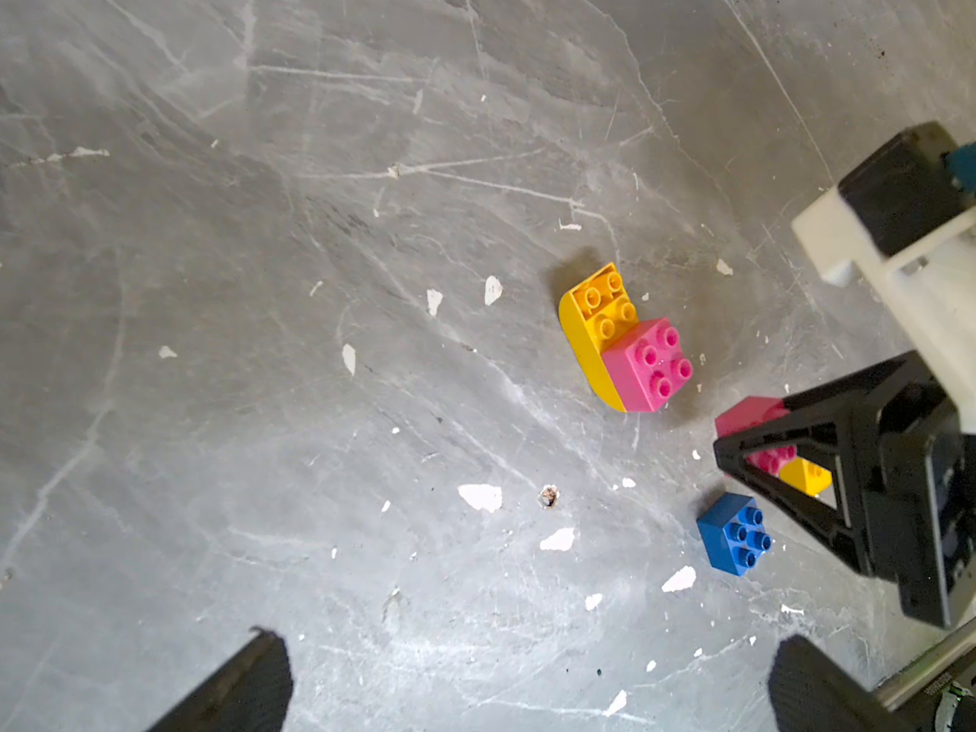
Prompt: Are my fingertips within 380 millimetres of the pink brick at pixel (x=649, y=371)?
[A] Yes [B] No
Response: A

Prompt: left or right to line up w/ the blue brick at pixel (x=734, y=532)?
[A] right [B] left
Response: A

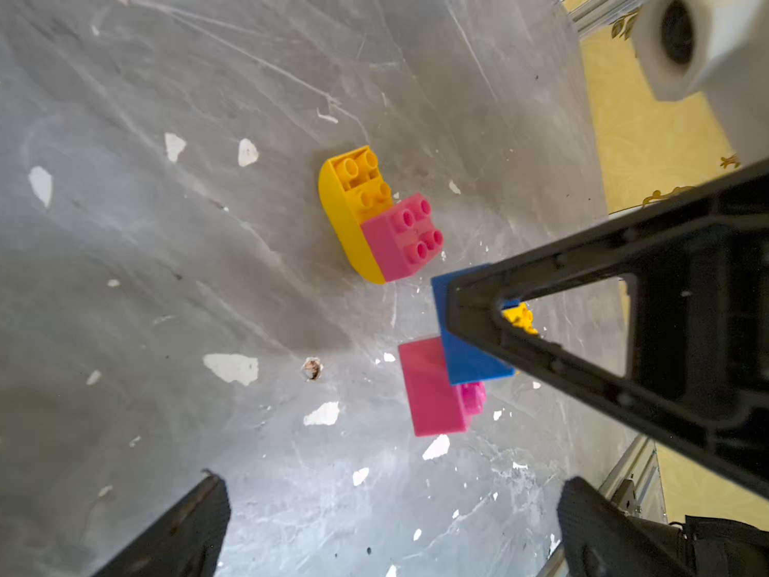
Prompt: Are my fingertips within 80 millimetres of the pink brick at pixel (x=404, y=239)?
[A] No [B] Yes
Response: A

